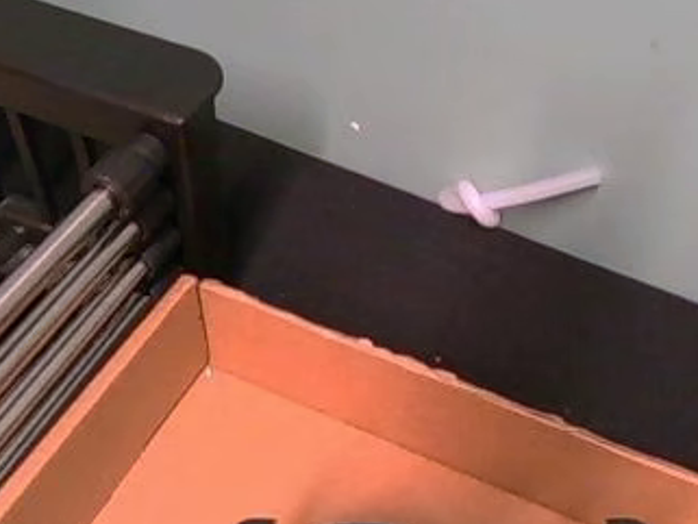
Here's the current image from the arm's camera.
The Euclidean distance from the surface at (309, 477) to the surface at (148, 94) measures 11.8 cm.
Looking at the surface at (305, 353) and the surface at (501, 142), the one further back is the surface at (501, 142).
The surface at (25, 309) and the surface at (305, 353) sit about 7.8 cm from each other.
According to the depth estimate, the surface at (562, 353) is 28.8 cm from the camera.
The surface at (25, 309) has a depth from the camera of 21.2 cm.
